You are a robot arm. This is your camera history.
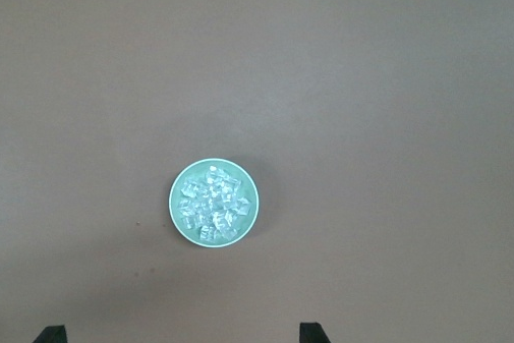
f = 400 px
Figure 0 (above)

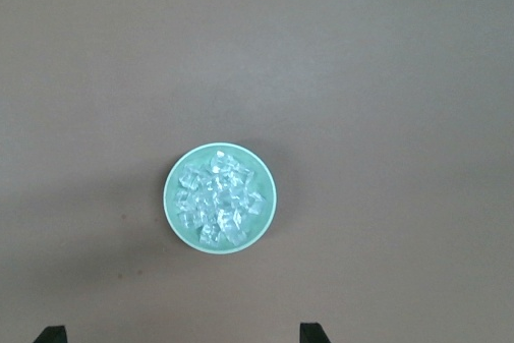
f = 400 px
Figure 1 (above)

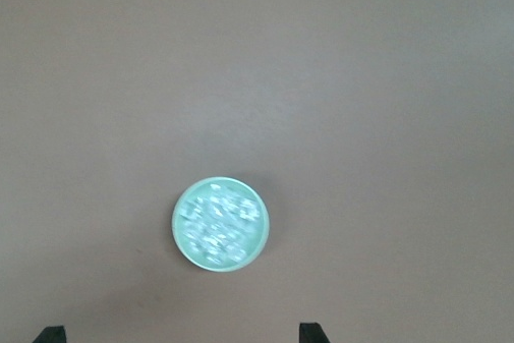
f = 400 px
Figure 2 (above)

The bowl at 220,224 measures 138 mm across.
